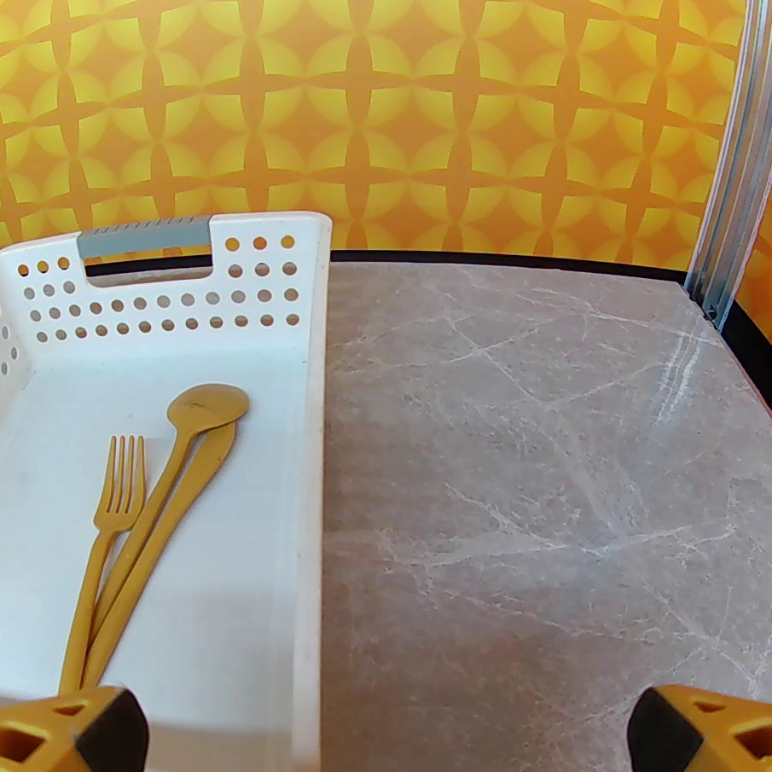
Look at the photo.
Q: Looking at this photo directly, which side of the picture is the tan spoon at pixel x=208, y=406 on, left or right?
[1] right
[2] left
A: 2
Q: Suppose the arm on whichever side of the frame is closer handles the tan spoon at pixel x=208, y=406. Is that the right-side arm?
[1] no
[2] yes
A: 1
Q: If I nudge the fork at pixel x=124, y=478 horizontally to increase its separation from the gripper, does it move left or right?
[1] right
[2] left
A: 2
